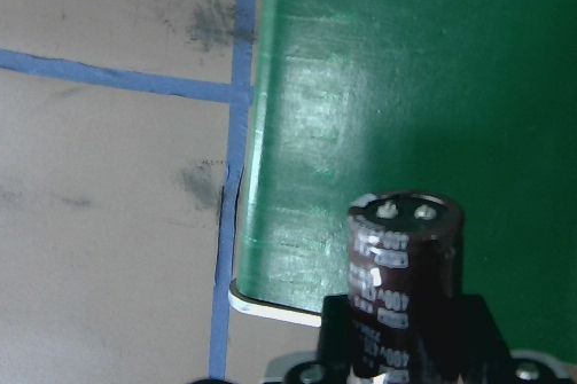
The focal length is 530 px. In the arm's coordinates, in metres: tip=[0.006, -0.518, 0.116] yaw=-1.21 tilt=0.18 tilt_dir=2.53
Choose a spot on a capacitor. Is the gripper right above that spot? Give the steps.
Capacitor: pixel (405, 268)
Going straight down, the gripper lands at: (402, 328)
Gap right in the picture ≈ 0.002 m
Gap up in the picture ≈ 0.031 m
Picture right, in the arm's axes = (cos(yaw), sin(yaw)) = (cos(-1.21), sin(-1.21)) = (0.353, -0.936)
Picture up, in the arm's axes = (-sin(yaw), cos(yaw)) = (0.936, 0.353)
Move = gap right · picture right + gap up · picture up = 0.002 · (0.353, -0.936) + 0.031 · (0.936, 0.353) = (0.030, 0.009) m
Goal = tip + move = (0.006, -0.518) + (0.030, 0.009) = (0.036, -0.509) m
Distance to move = √(0.030² + 0.009²) = 0.031 m
Lined up (within 0.02 m)? 0.031 ≥ 0.02, so no
